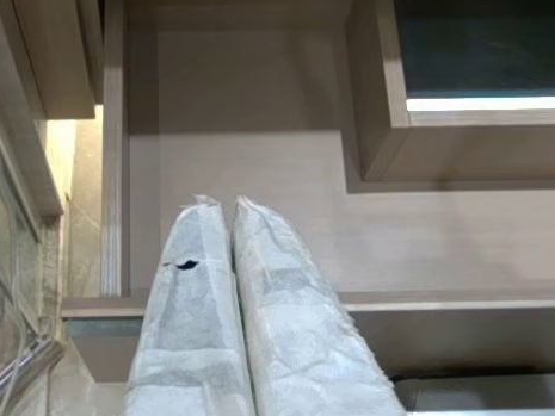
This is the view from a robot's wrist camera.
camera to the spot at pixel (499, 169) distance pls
795 mm.
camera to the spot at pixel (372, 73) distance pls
754 mm.
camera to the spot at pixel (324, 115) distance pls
824 mm.
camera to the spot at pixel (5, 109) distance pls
722 mm.
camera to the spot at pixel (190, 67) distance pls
826 mm.
